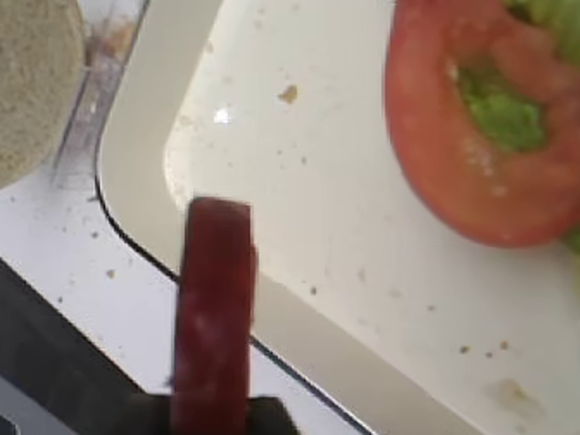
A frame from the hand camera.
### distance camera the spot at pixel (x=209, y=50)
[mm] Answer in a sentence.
From where the picture was taken, the spot at pixel (x=209, y=50) is about 276mm away.

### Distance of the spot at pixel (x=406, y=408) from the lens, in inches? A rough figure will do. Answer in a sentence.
From the viewpoint of this photo, the spot at pixel (x=406, y=408) is 9in away.

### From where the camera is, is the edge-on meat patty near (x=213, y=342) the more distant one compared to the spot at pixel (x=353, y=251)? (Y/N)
N

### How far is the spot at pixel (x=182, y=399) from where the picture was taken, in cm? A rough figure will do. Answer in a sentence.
The range from the camera to the spot at pixel (x=182, y=399) is 10cm.

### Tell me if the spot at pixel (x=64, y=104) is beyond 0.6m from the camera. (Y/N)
N

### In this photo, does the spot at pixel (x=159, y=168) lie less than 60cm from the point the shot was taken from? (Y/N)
Y

